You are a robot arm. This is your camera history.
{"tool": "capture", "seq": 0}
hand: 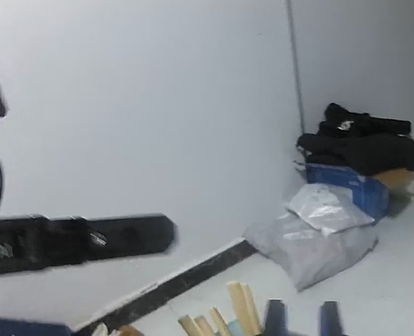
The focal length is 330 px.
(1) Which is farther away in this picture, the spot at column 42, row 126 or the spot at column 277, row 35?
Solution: spot at column 277, row 35
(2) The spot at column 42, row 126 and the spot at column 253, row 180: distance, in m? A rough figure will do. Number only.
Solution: 0.8
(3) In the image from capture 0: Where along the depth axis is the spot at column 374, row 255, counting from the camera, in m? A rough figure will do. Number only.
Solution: 1.1
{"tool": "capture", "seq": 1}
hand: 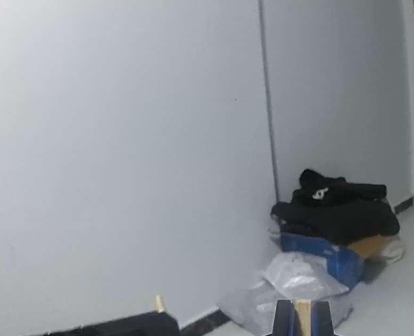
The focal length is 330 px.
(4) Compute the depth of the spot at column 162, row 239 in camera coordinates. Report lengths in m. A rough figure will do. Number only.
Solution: 1.1
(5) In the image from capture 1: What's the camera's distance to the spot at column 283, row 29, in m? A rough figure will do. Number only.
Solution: 1.3
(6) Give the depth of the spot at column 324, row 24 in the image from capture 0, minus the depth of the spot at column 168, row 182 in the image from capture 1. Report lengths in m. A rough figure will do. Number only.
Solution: 0.2
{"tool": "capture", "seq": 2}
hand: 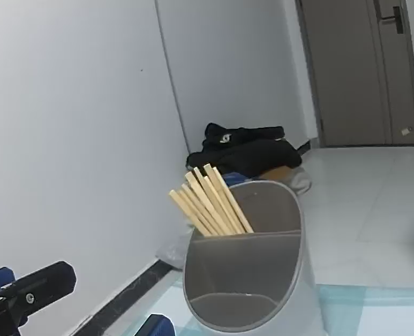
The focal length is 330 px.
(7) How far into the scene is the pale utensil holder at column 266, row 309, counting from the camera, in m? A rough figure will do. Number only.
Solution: 0.2
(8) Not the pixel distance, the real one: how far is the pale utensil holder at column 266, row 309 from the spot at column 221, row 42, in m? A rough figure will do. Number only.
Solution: 1.8
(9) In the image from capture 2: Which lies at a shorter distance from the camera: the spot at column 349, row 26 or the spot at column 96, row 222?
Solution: spot at column 96, row 222
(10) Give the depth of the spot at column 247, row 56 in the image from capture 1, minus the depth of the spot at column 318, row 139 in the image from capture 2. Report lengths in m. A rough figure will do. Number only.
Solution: -1.4
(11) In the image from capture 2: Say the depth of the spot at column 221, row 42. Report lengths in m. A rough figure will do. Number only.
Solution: 1.8
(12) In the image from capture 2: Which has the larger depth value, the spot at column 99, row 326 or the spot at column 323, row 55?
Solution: spot at column 323, row 55
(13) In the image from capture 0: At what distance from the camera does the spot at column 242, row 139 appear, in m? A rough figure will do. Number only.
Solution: 1.2
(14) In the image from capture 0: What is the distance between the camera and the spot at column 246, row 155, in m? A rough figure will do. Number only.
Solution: 1.2
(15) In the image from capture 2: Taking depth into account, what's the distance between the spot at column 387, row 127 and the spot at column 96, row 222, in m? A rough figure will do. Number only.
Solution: 2.2
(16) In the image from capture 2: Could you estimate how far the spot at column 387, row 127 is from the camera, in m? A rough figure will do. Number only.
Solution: 2.3
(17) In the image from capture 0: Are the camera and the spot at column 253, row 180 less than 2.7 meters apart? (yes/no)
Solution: Yes.
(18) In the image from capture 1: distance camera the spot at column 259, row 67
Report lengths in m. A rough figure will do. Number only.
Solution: 1.3
